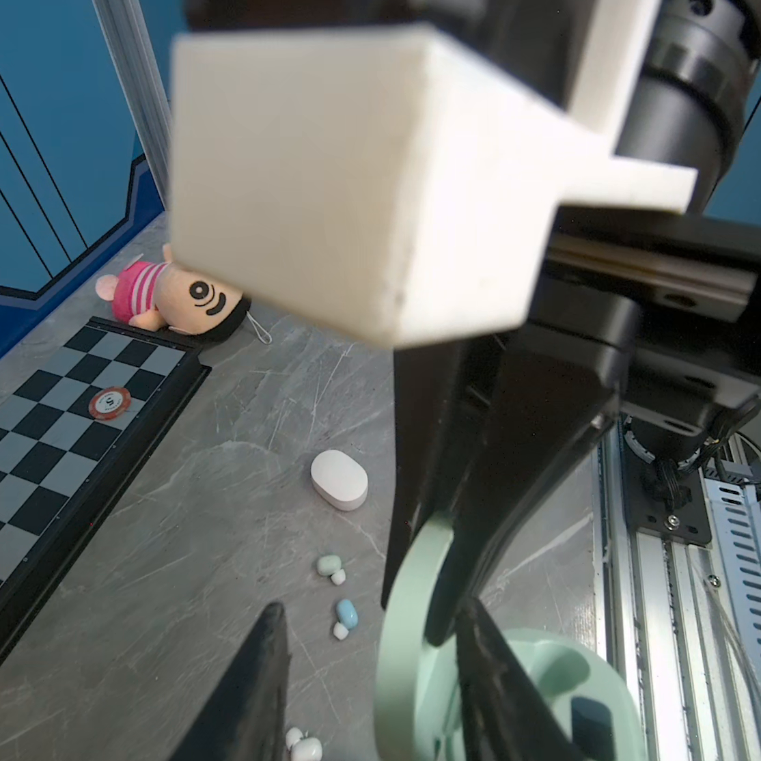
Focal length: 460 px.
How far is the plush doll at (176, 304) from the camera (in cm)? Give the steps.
Physical size ≈ 15.5 cm
Edges: (124, 270), (227, 337)
Apparent size = √((227 − 124)² + (337 − 270)²) = 123 px
Depth = focal length × physical size / apparent size = 460 × 15.5 / 123 = 58.0 cm
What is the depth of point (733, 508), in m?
0.441
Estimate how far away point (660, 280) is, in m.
0.091
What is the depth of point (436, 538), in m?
0.113
